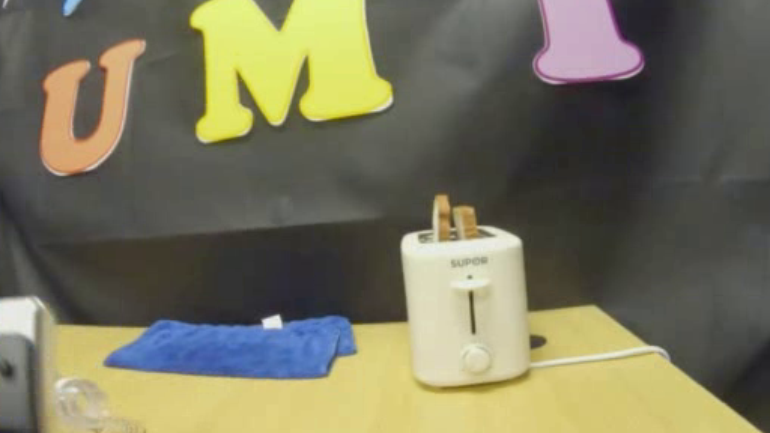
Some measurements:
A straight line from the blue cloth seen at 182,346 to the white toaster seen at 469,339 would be 42 cm long.
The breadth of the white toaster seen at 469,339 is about 12 cm.
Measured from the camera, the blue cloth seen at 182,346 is 67 cm away.
